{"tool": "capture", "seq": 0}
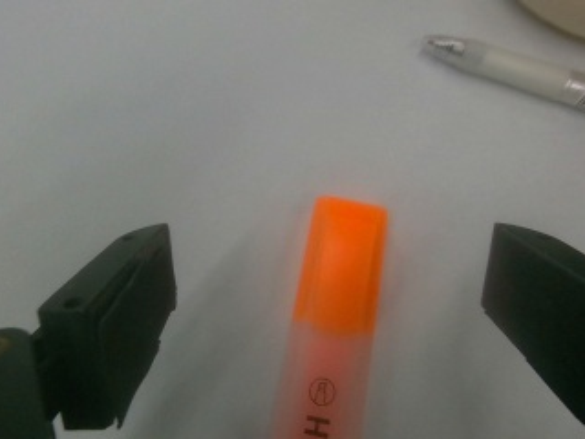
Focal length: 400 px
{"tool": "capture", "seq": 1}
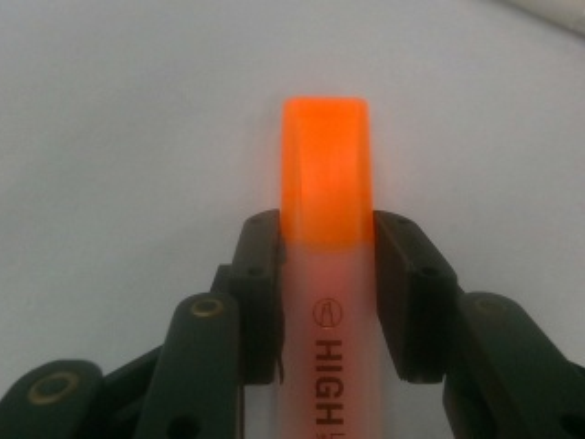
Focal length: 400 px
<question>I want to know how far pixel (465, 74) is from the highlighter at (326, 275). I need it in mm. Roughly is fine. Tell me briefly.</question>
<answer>Best guess: 93 mm.</answer>
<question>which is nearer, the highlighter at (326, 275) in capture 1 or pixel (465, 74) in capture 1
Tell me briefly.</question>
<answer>It looks like the highlighter at (326, 275) in capture 1 is nearer.</answer>
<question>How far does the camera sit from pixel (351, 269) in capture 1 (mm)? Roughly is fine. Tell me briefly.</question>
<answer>Looks like 85 mm.</answer>
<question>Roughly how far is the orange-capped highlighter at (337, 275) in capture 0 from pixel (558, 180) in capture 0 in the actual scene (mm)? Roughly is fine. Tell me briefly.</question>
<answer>About 93 mm, straight-line.</answer>
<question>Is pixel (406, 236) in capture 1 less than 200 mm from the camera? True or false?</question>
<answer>true</answer>
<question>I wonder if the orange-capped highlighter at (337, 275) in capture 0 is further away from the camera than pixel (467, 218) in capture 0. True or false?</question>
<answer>false</answer>
